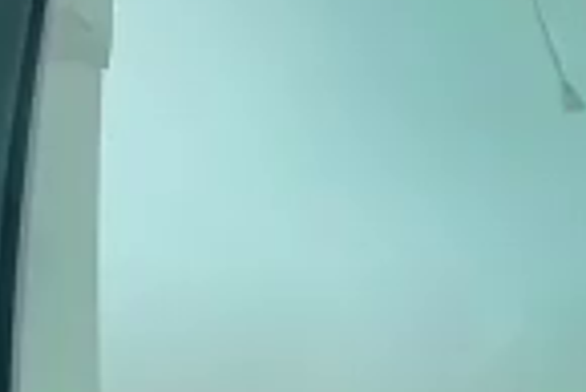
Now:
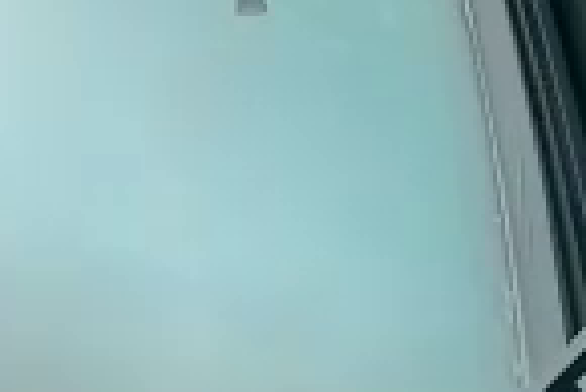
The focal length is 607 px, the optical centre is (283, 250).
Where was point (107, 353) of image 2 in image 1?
[518, 379]
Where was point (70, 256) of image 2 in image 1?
[481, 314]
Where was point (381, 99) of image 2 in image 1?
out of view
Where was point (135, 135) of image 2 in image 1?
[492, 212]
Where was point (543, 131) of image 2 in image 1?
out of view
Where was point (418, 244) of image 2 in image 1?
out of view
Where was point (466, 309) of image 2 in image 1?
out of view
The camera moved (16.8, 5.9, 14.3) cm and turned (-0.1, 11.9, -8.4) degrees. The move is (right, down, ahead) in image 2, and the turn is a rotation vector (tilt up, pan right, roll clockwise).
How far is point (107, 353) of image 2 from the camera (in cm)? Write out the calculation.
In image 1: (518, 379)
Lens distortion: too large to triangulate
Depth by eye ≈ 33.2 cm
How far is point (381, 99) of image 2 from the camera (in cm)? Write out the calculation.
In image 1: out of view, so can't triangulate
Depth by eye ≈ 54.1 cm
